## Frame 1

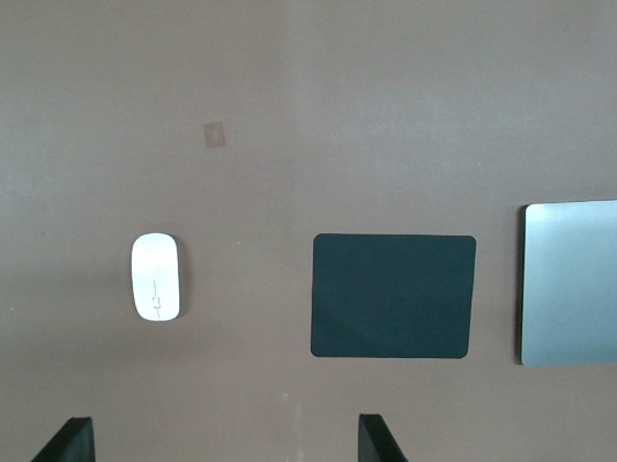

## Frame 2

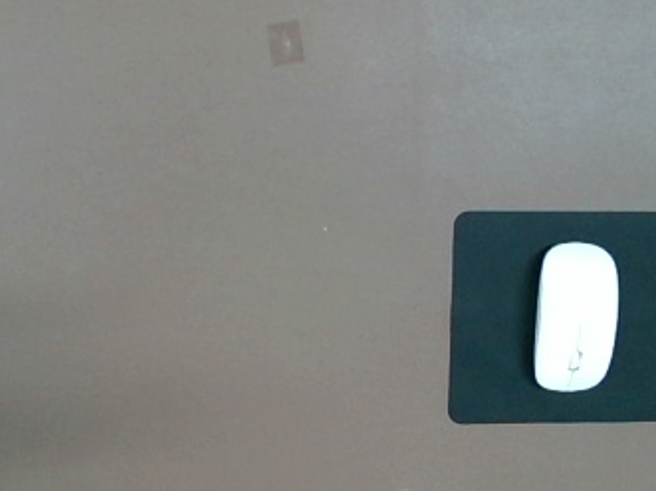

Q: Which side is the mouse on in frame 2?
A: right
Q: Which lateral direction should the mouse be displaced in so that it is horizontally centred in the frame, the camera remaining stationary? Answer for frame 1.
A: right
